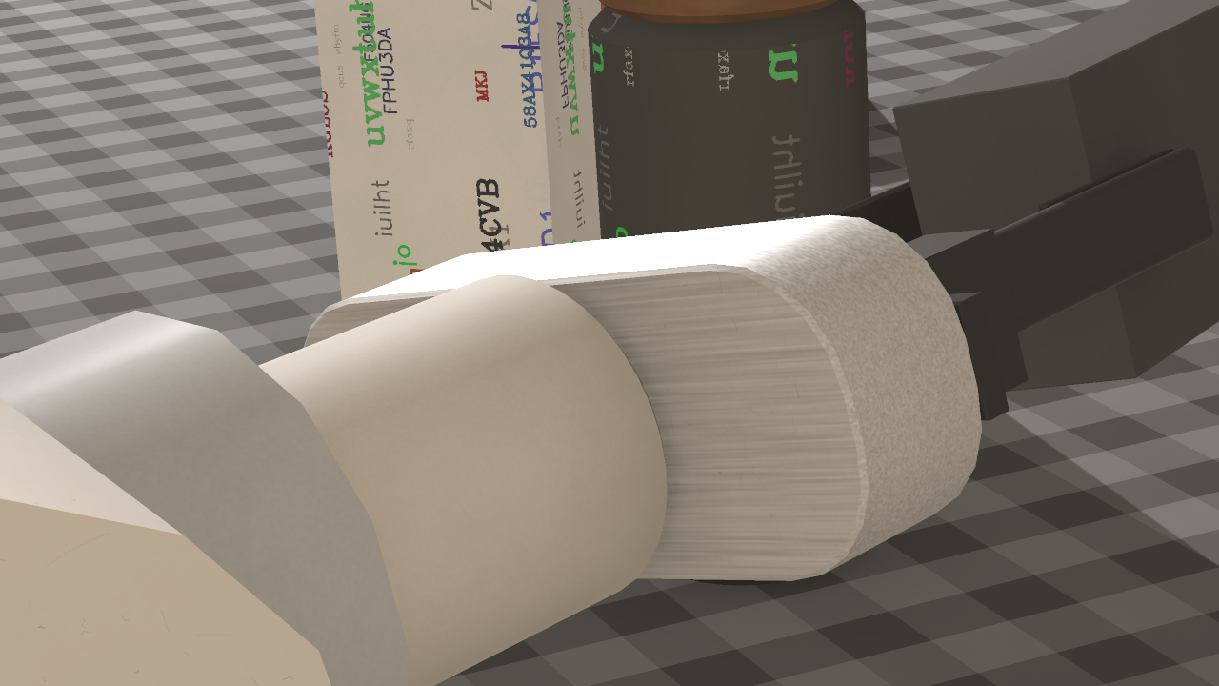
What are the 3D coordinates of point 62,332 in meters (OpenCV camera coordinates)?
(-0.160, -0.003, 0.860)

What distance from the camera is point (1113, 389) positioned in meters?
0.759

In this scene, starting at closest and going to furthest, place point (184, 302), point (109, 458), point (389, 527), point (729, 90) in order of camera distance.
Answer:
point (109, 458)
point (389, 527)
point (729, 90)
point (184, 302)

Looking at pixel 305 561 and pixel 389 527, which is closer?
pixel 305 561

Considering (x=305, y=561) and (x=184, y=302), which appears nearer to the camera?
(x=305, y=561)

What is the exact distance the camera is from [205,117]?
1.104 m

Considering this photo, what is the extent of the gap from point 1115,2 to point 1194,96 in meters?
0.640

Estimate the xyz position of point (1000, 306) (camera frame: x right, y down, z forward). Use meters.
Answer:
(0.065, -0.006, 0.487)

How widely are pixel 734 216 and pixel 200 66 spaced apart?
1.994 ft

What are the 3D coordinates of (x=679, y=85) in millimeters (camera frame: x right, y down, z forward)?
(15, -54, 612)

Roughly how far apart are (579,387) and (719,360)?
0.022m

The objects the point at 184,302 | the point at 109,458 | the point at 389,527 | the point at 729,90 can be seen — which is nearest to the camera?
the point at 109,458

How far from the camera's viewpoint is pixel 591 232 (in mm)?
727

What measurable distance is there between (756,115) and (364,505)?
8.49 inches

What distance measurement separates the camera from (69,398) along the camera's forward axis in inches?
15.52

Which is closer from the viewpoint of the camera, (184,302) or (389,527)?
(389,527)

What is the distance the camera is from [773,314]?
43.7 cm

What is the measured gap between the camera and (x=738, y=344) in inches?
17.49

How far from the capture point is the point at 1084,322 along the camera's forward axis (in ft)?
1.788

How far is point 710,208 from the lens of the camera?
61.9cm

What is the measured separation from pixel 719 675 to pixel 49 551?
0.293m

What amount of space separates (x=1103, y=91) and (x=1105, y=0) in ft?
2.224

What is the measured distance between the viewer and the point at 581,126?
0.716 meters
